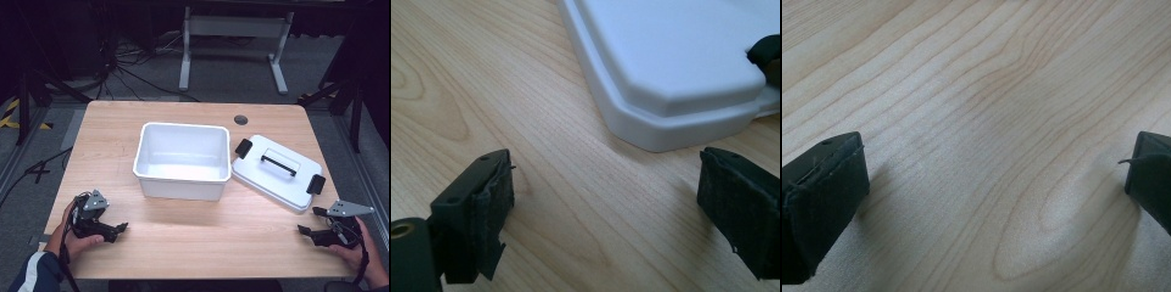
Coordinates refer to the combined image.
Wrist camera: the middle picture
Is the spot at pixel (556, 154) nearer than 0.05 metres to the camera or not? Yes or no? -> No
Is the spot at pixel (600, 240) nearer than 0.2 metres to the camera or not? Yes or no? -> Yes
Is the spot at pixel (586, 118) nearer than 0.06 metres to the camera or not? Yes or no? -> No
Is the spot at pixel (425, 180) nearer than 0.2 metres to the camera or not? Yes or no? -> Yes
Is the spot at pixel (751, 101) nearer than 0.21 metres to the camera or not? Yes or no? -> Yes
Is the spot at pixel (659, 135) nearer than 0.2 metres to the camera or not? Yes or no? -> Yes
